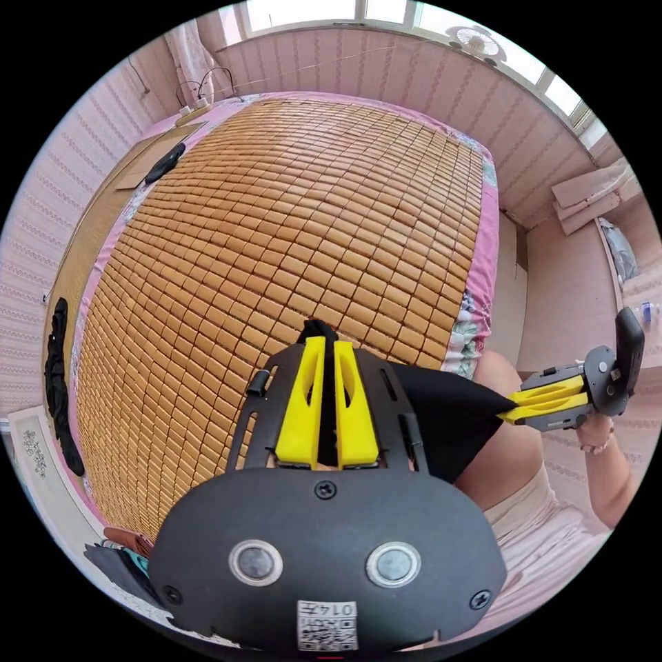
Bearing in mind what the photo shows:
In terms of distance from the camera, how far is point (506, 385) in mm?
234

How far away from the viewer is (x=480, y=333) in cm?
27.0
